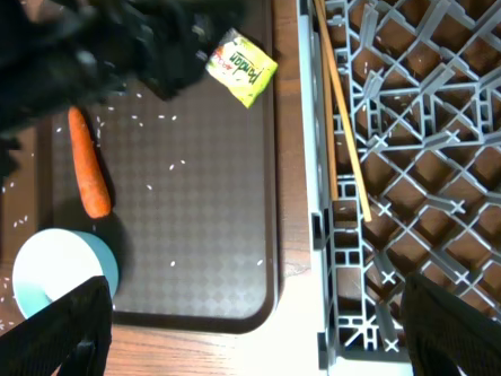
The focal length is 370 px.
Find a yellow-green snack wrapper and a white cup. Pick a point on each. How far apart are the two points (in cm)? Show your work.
Yellow-green snack wrapper: pixel (240, 66), depth ~ 38.4 cm
White cup: pixel (64, 256), depth ~ 42.8 cm
Gap across the image ~ 29.7 cm
Depth gap = 42.8 - 38.4 = 4.4 cm
Straight-line distance = sqrt(gap across the image**2 + depth gap**2) = sqrt(29.7**2 + 4.4**2) = 30.0 cm
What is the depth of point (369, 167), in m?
0.37
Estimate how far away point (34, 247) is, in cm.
41.0
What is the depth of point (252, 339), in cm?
39.8
